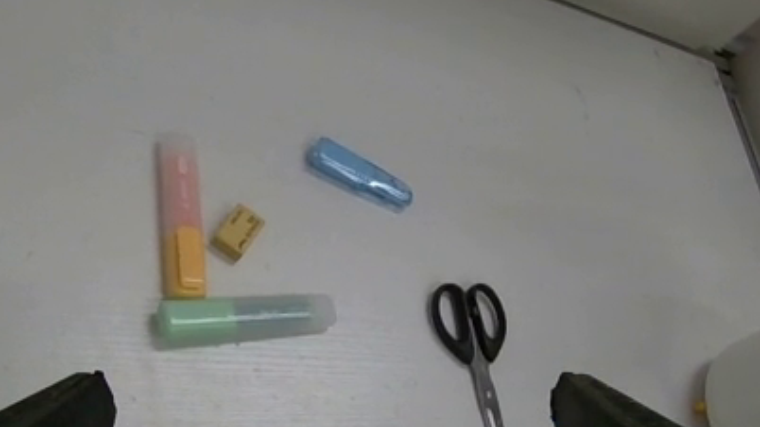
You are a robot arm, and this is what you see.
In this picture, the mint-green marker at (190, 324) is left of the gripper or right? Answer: left
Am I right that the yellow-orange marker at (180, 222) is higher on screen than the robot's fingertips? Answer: yes
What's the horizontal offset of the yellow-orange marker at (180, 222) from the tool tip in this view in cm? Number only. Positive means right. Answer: -10.5
